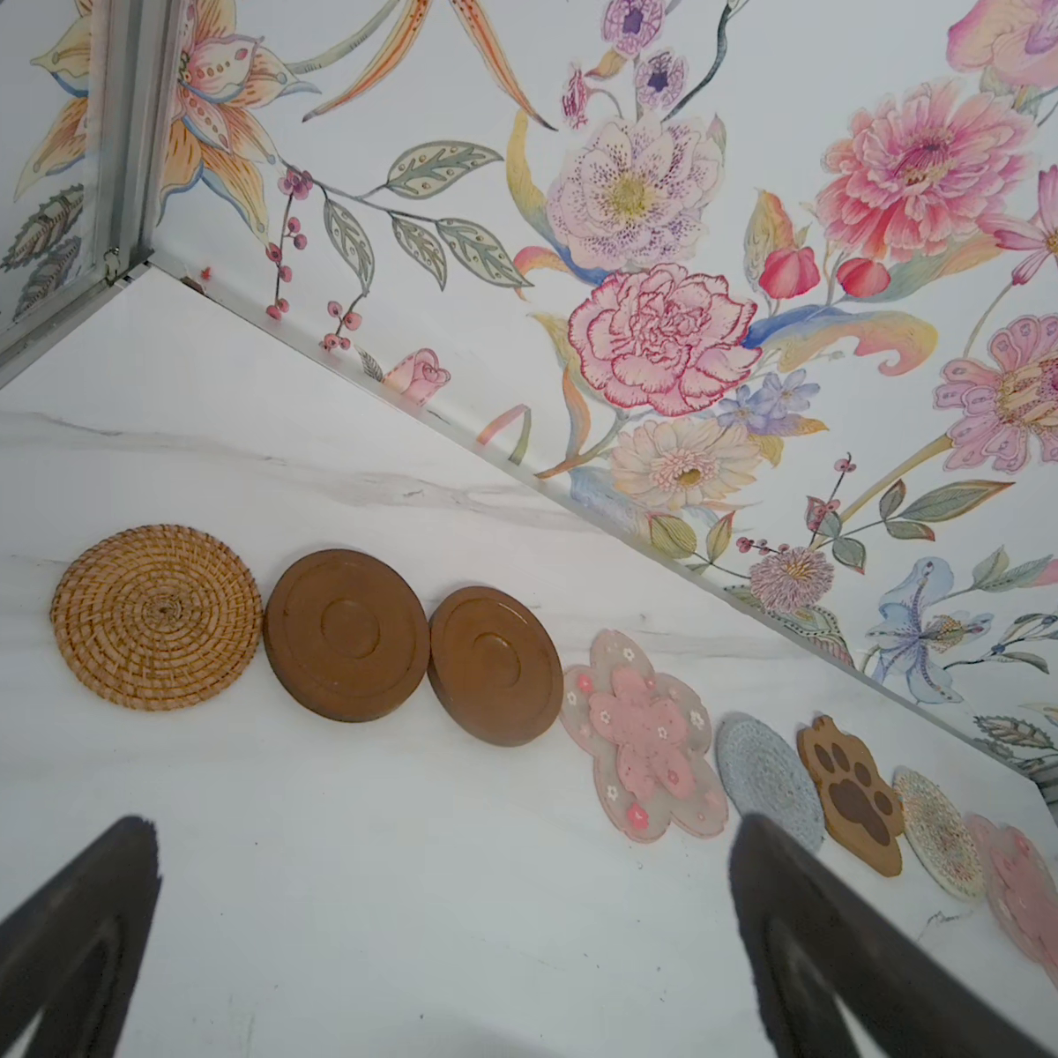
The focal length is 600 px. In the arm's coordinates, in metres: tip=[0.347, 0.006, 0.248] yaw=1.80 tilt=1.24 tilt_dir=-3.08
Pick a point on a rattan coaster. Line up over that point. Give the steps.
Rattan coaster: pixel (156, 600)
Spot straight below the gripper: (187, 1002)
Offset right in the image ≈ -0.063 m
Offset up in the image ≈ 0.167 m
Image right, in the arm's axes = (cos(yaw), sin(yaw)) = (cos(1.80), sin(1.80)) = (-0.227, 0.974)
Image up, in the arm's axes = (-sin(yaw), cos(yaw)) = (-0.974, -0.227)
Move = offset right * image right + offset up * image up = -0.063 * (-0.227, 0.974) + 0.167 * (-0.974, -0.227) = (-0.148, -0.099) m
Target = tip + move = (0.347, 0.006) + (-0.148, -0.099) = (0.199, -0.093) m
Distance to move = sqrt((-0.148)^2 + (-0.099)^2) = 0.178 m
Lined up already (within 0.02 m)? 0.178 >= 0.02, so no
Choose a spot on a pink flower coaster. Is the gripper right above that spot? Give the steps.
Pink flower coaster: pixel (632, 714)
Spot straight below the gripper: (187, 1002)
Offset right in the image ≈ 0.287 m
Offset up in the image ≈ 0.175 m
Image right, in the arm's axes = (cos(yaw), sin(yaw)) = (cos(1.80), sin(1.80)) = (-0.227, 0.974)
Image up, in the arm's axes = (-sin(yaw), cos(yaw)) = (-0.974, -0.227)
Move = offset right * image right + offset up * image up = 0.287 * (-0.227, 0.974) + 0.175 * (-0.974, -0.227) = (-0.236, 0.240) m
Target = tip + move = (0.347, 0.006) + (-0.236, 0.240) = (0.111, 0.246) m
Distance to move = sqrt((-0.236)^2 + 0.240^2) = 0.337 m
Lined up (within 0.02 m)? 0.337 >= 0.02, so no
